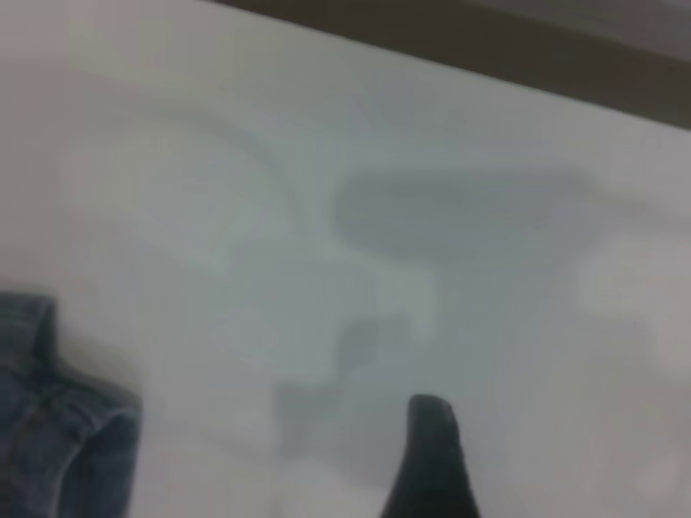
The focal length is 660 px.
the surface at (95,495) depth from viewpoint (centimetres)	24.8
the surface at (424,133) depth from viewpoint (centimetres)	26.2
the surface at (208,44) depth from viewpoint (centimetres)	25.7
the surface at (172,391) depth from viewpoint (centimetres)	25.0
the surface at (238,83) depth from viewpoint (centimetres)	25.7
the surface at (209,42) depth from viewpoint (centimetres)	25.7
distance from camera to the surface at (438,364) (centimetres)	25.8
